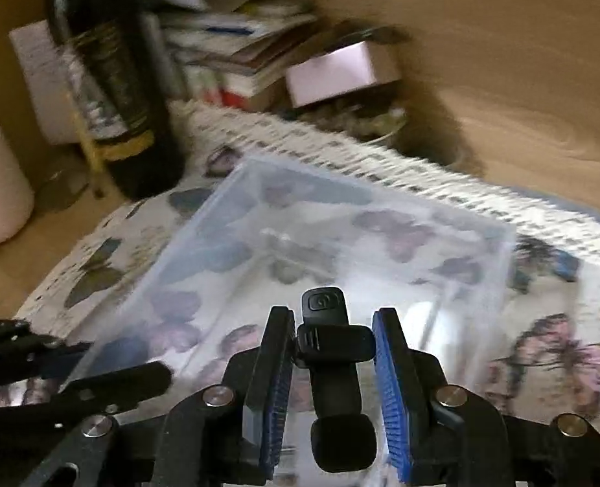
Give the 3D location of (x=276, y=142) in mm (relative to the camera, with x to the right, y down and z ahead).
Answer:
(-18, -78, 305)

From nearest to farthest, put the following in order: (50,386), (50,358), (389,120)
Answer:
(50,358) → (50,386) → (389,120)

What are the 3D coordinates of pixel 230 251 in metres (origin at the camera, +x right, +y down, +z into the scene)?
(-0.048, 0.006, 0.278)

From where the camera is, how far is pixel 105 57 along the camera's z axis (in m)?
0.242

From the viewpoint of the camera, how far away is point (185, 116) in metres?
0.324

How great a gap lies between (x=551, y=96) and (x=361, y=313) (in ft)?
0.758

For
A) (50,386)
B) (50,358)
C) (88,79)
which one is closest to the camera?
(50,358)

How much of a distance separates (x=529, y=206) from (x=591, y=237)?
0.055m

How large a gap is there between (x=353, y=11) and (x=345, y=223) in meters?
0.195

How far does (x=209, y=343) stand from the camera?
23.3cm

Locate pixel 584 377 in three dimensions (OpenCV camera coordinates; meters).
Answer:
(0.171, 0.085, 0.190)

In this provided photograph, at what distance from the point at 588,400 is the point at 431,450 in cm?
19.3

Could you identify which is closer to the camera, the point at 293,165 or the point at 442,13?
the point at 293,165

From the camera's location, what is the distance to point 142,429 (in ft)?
0.242

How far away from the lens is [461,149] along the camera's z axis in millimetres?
340

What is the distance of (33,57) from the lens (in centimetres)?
30.5

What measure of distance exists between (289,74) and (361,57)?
0.062m

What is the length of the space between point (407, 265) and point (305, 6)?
0.241 meters

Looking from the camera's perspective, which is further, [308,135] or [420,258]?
[308,135]

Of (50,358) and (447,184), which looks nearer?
(50,358)

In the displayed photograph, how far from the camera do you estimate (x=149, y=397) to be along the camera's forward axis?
164 millimetres

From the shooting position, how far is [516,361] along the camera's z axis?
205 millimetres

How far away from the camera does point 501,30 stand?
0.248 meters
